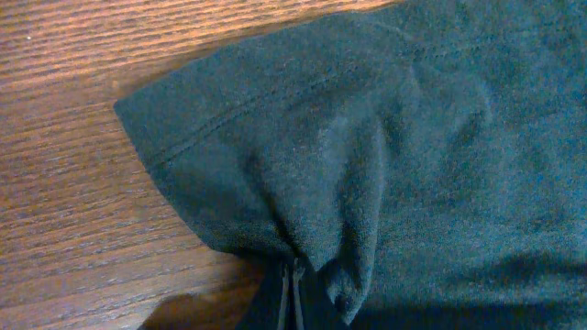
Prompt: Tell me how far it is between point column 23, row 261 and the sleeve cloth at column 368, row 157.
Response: 12.2 centimetres

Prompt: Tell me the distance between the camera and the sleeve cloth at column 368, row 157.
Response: 10.6 centimetres

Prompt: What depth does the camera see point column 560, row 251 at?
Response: 11.2 centimetres

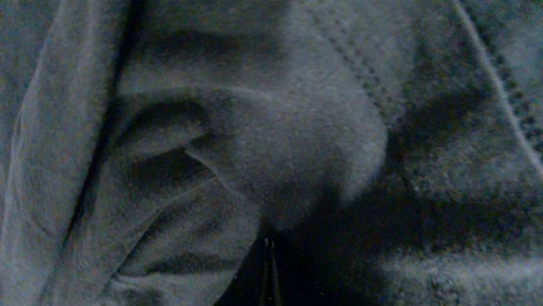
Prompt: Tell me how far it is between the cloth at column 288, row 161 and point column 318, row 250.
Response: 3.1 centimetres

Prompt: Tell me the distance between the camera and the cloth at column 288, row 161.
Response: 8.8 centimetres

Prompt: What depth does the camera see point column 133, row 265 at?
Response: 11.3 centimetres

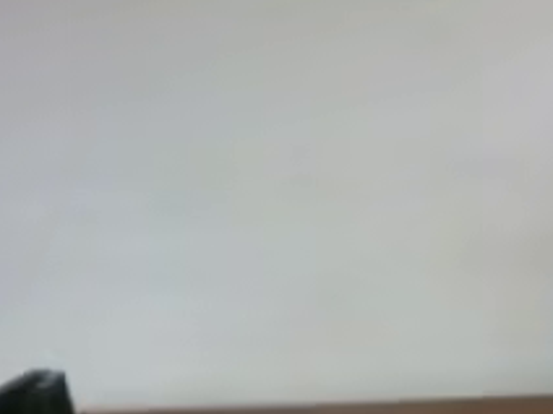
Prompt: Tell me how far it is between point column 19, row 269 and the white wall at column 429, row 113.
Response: 30.9 centimetres

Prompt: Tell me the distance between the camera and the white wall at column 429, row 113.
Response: 54.5 centimetres

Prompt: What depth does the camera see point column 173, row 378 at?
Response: 68.7 centimetres

